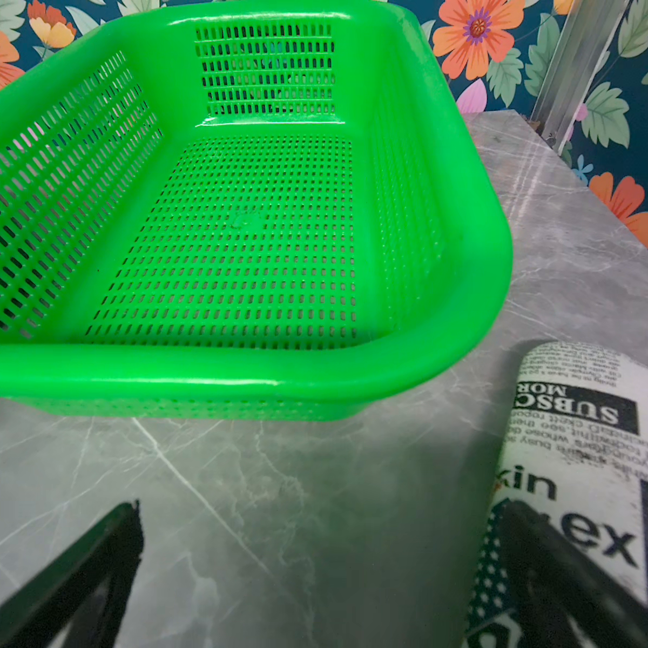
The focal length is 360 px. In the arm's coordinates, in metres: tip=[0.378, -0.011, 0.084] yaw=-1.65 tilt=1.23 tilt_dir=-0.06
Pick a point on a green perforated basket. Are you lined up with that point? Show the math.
Green perforated basket: at (206, 225)
Spot straight below the gripper: (323, 583)
Offset right in the image ≈ -0.091 m
Offset up in the image ≈ 0.219 m
Image right, in the arm's axes = (cos(yaw), sin(yaw)) = (cos(-1.65), sin(-1.65)) = (-0.079, -0.997)
Image up, in the arm's axes = (-sin(yaw), cos(yaw)) = (0.997, -0.079)
Move = offset right · image right + offset up · image up = -0.091 · (-0.079, -0.997) + 0.219 · (0.997, -0.079) = (0.226, 0.073) m
Target = tip + move = (0.378, -0.011) + (0.226, 0.073) = (0.604, 0.062) m
Length of the move = √(0.226² + 0.073²) = 0.237 m
Lined up (within 0.02 m)? 0.237 ≥ 0.02, so no
